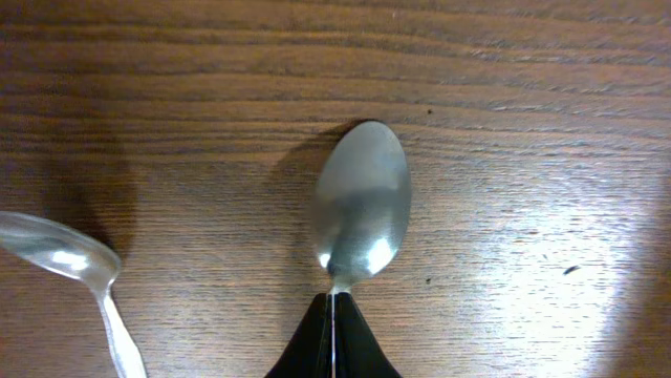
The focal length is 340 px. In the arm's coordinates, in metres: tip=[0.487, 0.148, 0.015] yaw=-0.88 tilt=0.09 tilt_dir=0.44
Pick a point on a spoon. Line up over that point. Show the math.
Spoon: pixel (49, 245)
Spot straight below the gripper: (332, 273)
Offset right in the image ≈ -0.080 m
Offset up in the image ≈ 0.016 m
Image right, in the arm's axes = (cos(yaw), sin(yaw)) = (cos(-0.88), sin(-0.88)) = (0.637, -0.771)
Image up, in the arm's axes = (-sin(yaw), cos(yaw)) = (0.771, 0.637)
Move = offset right × image right + offset up × image up = -0.080 × (0.637, -0.771) + 0.016 × (0.771, 0.637) = (-0.039, 0.072) m
New position = tip + move = (0.487, 0.148) + (-0.039, 0.072) = (0.448, 0.220) m
Distance to move = √((-0.039)² + 0.072²) = 0.082 m
Lined up to begin with (within 0.02 m)? 0.082 ≥ 0.02, so no
